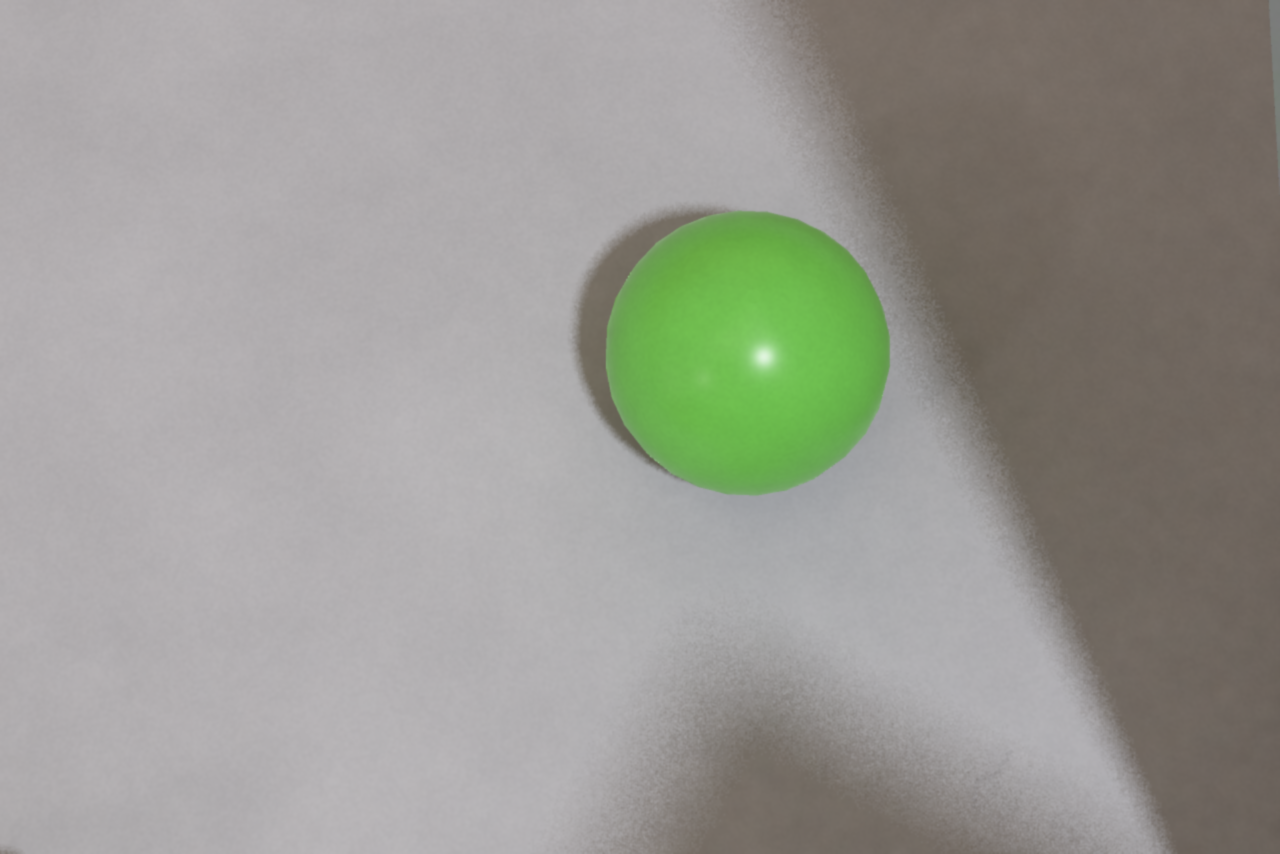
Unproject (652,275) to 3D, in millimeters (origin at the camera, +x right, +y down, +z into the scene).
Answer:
(2, -21, 383)

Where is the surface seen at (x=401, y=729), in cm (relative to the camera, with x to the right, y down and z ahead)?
(-3.3, 4.2, 39.5)

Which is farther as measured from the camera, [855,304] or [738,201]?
[738,201]

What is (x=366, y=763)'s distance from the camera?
0.393m

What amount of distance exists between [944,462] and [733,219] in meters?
0.052

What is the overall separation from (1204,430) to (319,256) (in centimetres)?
13.3

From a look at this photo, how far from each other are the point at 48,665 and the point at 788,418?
0.365ft

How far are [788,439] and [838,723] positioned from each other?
0.044m

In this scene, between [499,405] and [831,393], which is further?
[499,405]

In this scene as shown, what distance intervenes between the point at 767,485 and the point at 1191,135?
9.4 centimetres

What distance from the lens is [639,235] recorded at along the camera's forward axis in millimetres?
422

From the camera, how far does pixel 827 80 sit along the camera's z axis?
43.1 cm

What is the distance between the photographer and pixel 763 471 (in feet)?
1.256

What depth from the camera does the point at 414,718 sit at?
1.298 ft

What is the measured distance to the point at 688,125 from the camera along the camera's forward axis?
42.9 cm

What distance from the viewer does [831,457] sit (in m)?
0.386

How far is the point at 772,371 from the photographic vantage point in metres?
0.374

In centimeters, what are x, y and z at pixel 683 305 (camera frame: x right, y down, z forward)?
(0.6, -1.6, 37.7)

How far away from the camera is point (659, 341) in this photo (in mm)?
378

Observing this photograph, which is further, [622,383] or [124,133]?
[124,133]

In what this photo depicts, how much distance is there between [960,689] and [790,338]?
60 mm
